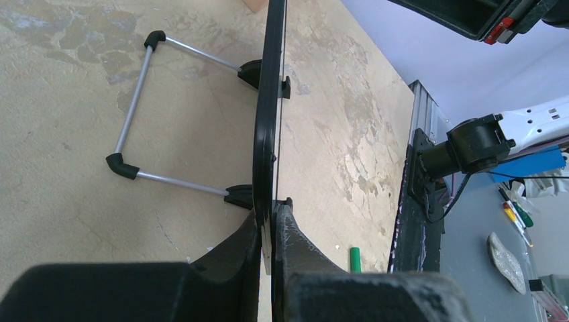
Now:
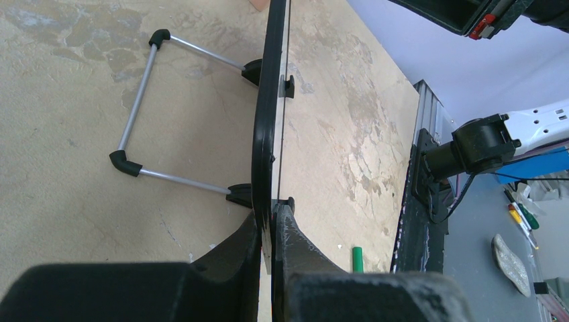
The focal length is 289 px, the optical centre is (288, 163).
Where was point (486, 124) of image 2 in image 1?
[481, 124]
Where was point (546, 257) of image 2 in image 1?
[540, 255]
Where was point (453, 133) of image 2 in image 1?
[448, 133]
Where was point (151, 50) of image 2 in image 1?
[146, 52]
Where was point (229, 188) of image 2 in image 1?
[227, 190]
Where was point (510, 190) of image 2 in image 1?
[505, 189]
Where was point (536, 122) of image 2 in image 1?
[529, 122]
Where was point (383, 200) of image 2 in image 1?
[380, 201]
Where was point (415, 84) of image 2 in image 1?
[410, 85]
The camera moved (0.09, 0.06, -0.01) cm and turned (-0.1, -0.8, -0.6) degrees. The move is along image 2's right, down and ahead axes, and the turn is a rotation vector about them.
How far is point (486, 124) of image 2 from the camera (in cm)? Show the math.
Match in image 1: (481, 124)
Lens distortion: small
Without the rotation = (481, 124) rotated by (0.1, 0.8, 0.6) degrees = (487, 125)
Disparity in x = 487 − 486 = 1 px, too small to triangulate
Depth by eye ≈ 46.3 cm
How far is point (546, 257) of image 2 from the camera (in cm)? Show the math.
Match in image 1: (540, 255)
Lens distortion: small
Without the rotation = (540, 255) rotated by (0.1, 0.8, 0.6) degrees = (546, 258)
Disparity in y = 258 − 257 = 1 px, too small to triangulate
Depth by eye ≈ 82.9 cm
